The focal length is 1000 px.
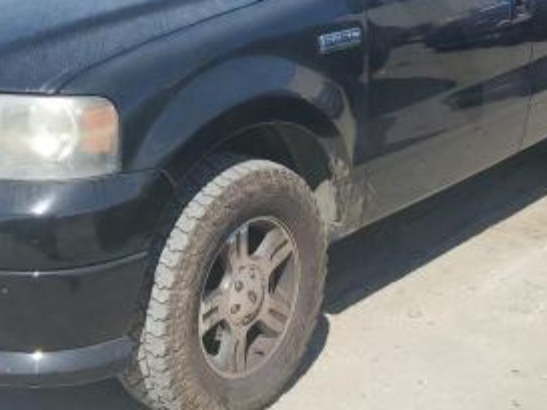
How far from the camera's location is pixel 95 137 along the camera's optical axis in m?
2.60

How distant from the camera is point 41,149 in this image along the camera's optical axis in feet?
8.46

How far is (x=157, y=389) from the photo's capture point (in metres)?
2.91

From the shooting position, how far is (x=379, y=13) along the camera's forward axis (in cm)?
348

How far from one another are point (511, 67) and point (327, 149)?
123 centimetres

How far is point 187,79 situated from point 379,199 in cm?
114

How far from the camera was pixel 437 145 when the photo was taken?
3.91 metres

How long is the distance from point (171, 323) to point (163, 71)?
71cm

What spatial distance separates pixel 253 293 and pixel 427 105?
108 centimetres

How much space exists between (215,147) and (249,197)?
0.18 m

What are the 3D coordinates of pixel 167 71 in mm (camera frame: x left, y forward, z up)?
(296, 2766, 375)

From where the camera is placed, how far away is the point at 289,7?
319 centimetres

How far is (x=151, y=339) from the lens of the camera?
2840 millimetres

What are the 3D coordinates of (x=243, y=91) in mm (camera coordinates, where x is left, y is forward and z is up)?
(90, 2946, 337)

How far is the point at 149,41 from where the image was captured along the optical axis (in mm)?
2806

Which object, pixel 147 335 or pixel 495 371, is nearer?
pixel 147 335

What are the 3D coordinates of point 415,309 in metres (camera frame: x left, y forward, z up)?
(-0.57, 4.15, -0.42)

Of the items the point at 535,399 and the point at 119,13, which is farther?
the point at 535,399

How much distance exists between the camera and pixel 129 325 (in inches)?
109

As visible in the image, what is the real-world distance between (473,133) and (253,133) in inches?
49.5

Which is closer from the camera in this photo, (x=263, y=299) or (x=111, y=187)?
(x=111, y=187)
